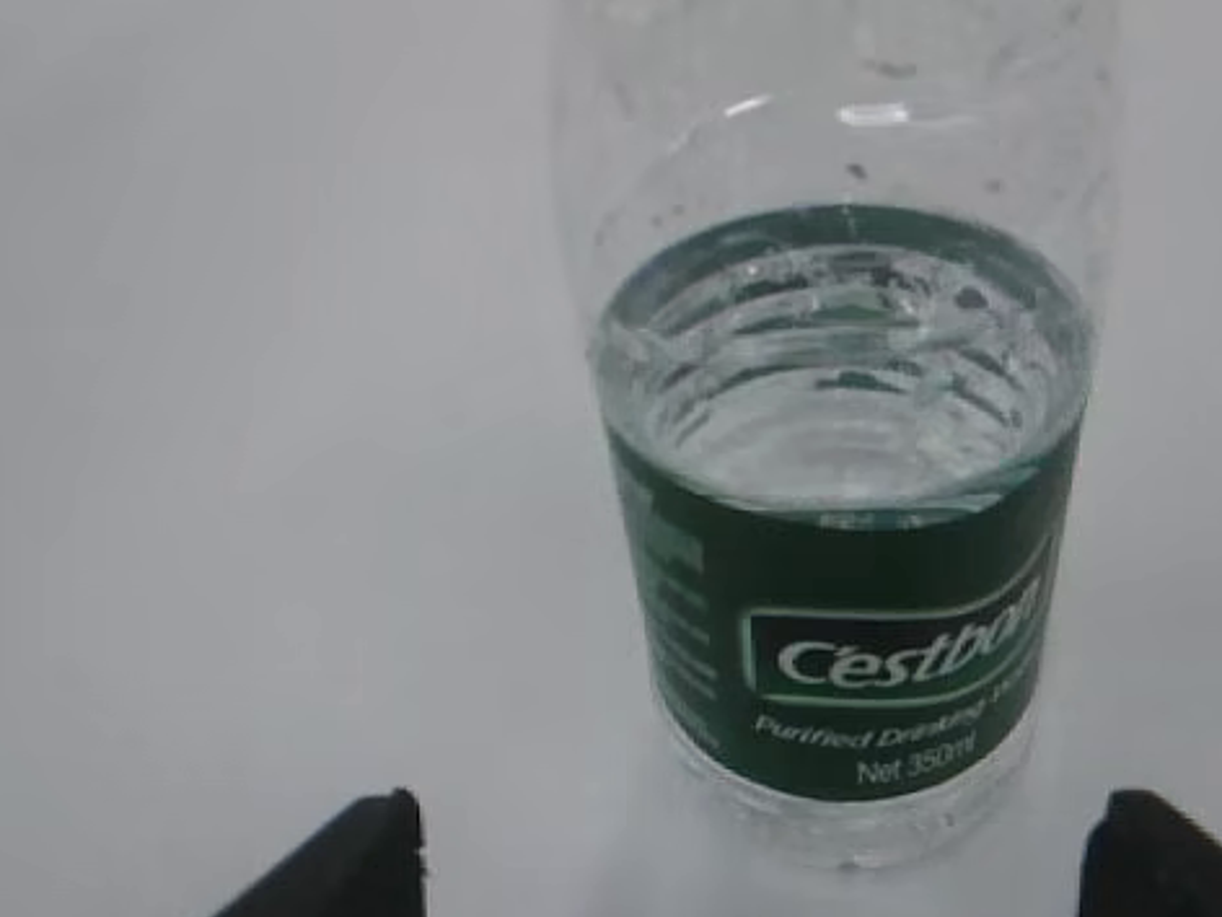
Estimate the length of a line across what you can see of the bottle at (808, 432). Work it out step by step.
True span: about 5.2 cm
Edges: (609, 432), (1078, 432)
Span in pixels = 1078 - 609 = 469 px
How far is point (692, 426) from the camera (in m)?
0.13
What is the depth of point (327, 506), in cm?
25.7
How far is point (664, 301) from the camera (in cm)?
12.7
